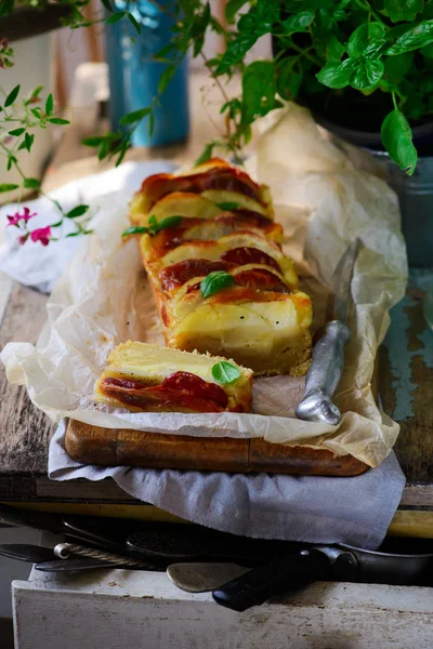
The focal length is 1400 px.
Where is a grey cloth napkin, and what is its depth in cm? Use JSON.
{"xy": [260, 500], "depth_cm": 95.7}
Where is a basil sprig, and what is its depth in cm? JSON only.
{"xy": [153, 226], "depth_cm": 117.6}
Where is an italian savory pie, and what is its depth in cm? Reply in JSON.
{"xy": [223, 268], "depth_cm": 110.4}
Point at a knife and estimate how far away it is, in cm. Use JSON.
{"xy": [329, 352], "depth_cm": 104.0}
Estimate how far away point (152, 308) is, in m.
1.16
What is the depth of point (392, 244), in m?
1.20
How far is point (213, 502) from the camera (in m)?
0.96
